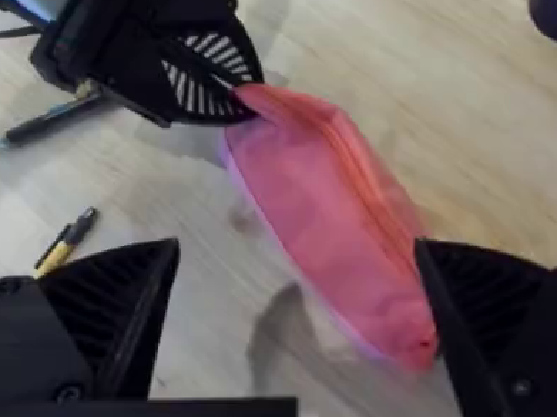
Jaw opening for the bag at (332, 204)?
Answer:
8.8 centimeters
Tell me the distance from the viewpoint to the bag at (332, 204).
Answer:
32.0 centimeters
Measure longest side of the bag at (332, 204).
Answer:
19.9 centimeters
